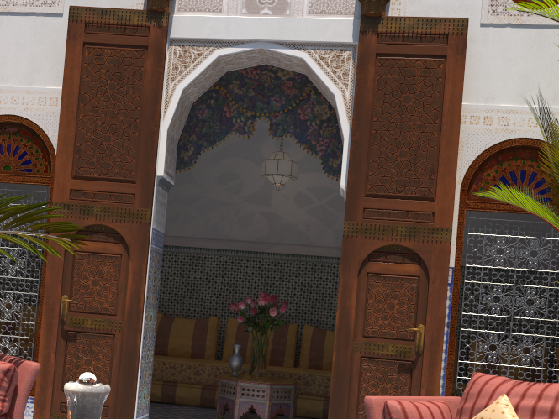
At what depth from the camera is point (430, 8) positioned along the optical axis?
168 inches

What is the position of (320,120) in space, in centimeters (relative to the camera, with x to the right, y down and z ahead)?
(24, -52, 451)

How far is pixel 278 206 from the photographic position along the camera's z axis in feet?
21.4

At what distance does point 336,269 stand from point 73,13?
3.11 meters

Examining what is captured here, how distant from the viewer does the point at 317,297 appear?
6352 mm

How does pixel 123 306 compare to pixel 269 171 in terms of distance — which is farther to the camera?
pixel 269 171

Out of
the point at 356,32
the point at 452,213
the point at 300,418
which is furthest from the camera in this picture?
the point at 300,418

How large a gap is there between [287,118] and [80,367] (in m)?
1.91

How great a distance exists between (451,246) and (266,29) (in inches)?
62.7

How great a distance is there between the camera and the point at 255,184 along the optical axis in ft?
21.5

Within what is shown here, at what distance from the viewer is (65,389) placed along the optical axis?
1.65 meters

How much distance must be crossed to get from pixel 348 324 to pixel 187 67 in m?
1.73

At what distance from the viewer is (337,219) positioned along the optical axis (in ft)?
21.1

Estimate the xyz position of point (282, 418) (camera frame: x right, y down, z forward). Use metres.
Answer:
(0.03, 1.58, 5.43)

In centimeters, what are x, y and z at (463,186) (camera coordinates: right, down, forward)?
(99, -12, 409)

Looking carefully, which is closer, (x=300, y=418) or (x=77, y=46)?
(x=77, y=46)

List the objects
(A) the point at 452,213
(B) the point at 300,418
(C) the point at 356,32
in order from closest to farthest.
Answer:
(A) the point at 452,213 → (C) the point at 356,32 → (B) the point at 300,418

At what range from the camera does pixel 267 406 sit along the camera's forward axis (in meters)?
4.74

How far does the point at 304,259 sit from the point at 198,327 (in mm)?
1093

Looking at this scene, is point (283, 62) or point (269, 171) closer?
point (283, 62)

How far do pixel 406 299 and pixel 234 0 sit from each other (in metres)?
1.96

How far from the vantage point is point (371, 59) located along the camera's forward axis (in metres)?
4.17

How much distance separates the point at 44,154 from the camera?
4371 mm
